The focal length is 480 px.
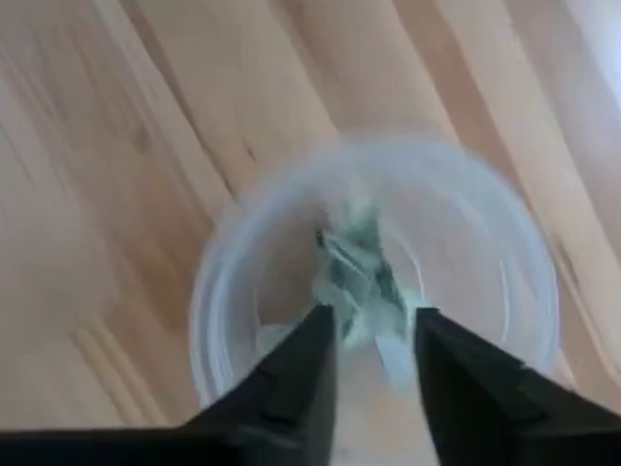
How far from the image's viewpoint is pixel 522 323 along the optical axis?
0.635ft

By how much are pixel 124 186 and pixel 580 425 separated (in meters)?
0.151

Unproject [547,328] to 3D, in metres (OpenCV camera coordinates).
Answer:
(0.101, 0.040, 0.197)

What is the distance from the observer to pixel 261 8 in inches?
6.93

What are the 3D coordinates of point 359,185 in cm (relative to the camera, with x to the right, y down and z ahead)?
(1.8, -1.8, 18.0)

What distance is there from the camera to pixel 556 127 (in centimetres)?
20.0

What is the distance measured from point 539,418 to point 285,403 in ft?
0.107

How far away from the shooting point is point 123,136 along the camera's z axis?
0.166 meters

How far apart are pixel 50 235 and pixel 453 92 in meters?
0.156

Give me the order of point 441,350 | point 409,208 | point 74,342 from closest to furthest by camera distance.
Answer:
point 441,350 < point 74,342 < point 409,208

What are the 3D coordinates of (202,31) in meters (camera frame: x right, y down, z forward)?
(-0.038, -0.071, 0.172)

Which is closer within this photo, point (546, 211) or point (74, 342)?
point (74, 342)

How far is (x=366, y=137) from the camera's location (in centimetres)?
18.3

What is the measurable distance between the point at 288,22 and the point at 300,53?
0.040 feet

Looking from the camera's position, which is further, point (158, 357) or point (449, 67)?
point (449, 67)

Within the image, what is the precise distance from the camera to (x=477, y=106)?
0.631 ft

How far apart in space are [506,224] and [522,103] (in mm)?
51

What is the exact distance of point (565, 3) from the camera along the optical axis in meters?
0.203

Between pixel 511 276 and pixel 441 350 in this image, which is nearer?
pixel 441 350

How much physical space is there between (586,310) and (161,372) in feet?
0.574

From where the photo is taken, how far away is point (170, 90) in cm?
16.9

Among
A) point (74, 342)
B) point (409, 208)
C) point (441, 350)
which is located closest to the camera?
point (441, 350)

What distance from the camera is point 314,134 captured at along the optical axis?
179 mm
